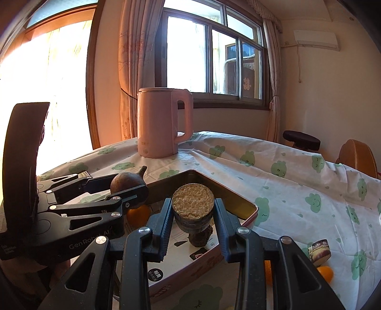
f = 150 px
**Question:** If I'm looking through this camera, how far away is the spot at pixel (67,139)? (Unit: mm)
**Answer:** 779 mm.

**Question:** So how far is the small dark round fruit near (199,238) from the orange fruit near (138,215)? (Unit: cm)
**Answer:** 9.2 cm.

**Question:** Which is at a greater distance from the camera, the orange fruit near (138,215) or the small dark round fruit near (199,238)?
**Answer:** The orange fruit.

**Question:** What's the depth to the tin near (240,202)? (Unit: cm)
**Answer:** 20.1 cm.

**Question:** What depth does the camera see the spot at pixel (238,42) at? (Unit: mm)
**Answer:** 1329 mm.

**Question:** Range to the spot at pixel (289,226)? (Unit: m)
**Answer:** 0.184 m.

